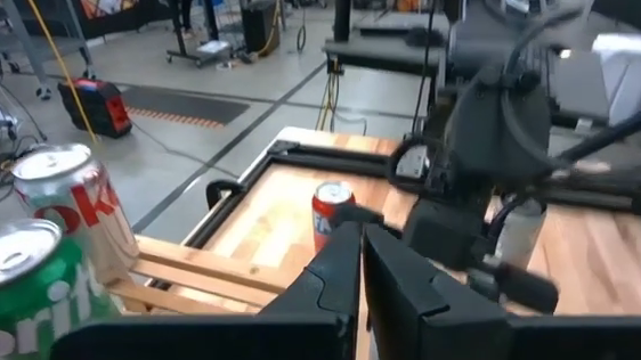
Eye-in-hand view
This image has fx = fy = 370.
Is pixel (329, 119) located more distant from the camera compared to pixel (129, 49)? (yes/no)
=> No
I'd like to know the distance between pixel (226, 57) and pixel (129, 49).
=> 4.7 ft
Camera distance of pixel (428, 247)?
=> 0.9 ft
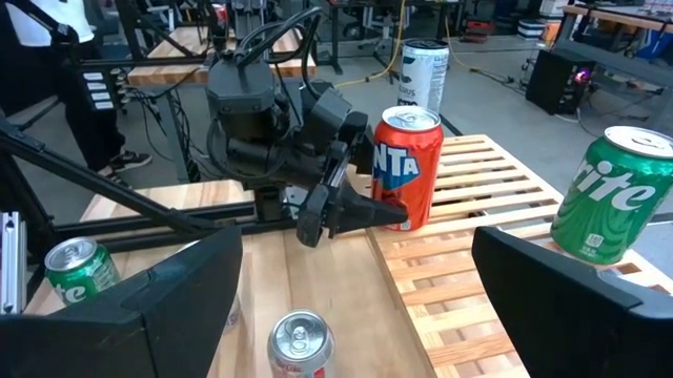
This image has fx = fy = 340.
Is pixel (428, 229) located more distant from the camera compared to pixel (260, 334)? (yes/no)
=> No
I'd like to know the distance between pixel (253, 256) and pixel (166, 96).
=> 3.9 ft
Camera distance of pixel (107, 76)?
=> 4.8 ft
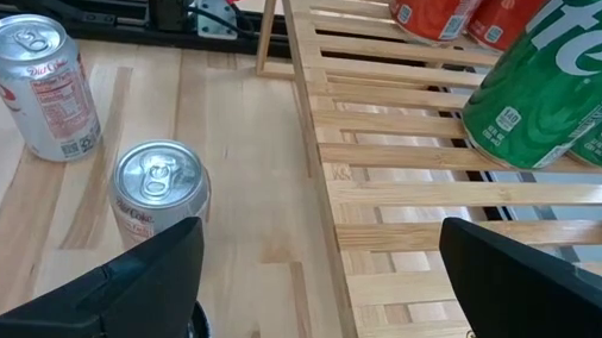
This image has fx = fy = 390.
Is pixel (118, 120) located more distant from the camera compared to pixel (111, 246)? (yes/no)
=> Yes
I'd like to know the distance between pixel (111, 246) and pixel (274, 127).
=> 0.7 ft
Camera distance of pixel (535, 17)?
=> 0.7 ft
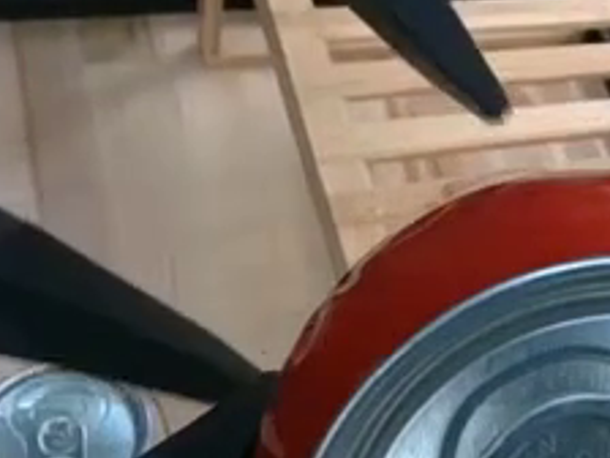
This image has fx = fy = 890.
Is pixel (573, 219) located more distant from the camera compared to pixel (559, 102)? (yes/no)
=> No
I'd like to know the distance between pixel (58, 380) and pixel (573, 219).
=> 0.9 ft
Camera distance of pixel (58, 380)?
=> 1.0 ft
